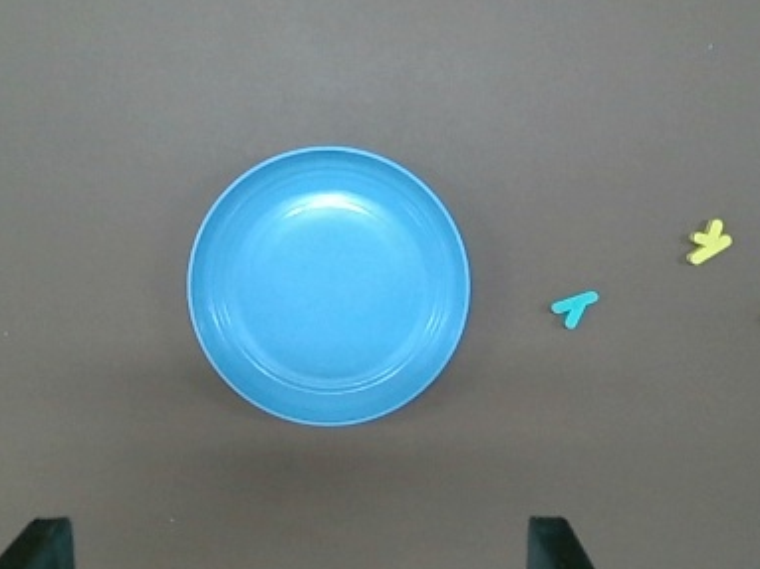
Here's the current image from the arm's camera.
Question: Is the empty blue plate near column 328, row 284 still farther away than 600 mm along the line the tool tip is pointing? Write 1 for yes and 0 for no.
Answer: 0

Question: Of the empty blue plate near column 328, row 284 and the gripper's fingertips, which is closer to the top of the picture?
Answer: the empty blue plate near column 328, row 284

